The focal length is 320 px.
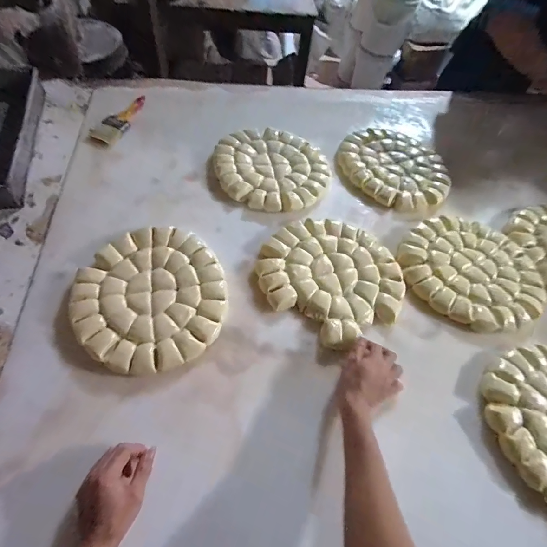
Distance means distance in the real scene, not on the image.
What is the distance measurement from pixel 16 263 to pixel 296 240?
0.535m

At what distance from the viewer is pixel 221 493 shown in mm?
462

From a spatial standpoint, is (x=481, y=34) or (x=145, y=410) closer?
(x=145, y=410)

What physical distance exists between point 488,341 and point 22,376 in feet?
2.617

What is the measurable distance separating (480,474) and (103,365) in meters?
0.598

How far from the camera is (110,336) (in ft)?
1.743

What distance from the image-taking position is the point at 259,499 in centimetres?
46.1

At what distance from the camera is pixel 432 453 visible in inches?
19.53

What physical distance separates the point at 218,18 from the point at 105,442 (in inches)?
90.40

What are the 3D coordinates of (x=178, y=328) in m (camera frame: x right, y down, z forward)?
(-0.164, 0.094, 0.553)

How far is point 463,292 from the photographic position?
63.0 centimetres

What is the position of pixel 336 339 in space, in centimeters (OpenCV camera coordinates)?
(10.9, 11.4, 56.0)

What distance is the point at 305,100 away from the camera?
0.895 meters

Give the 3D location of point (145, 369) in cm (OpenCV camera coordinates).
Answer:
(-20.5, 15.5, 51.8)

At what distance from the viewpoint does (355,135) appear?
87.2cm

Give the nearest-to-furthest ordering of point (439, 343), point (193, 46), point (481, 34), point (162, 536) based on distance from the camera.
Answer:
point (162, 536)
point (439, 343)
point (481, 34)
point (193, 46)

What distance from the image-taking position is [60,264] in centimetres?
62.1

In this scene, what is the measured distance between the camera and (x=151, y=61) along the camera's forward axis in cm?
140.6

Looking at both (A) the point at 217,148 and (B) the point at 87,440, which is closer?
(B) the point at 87,440

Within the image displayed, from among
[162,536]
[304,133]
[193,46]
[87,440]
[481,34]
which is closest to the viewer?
[162,536]

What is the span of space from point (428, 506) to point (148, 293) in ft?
1.805

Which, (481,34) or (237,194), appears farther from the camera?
(481,34)

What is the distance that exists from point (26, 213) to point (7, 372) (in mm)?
331
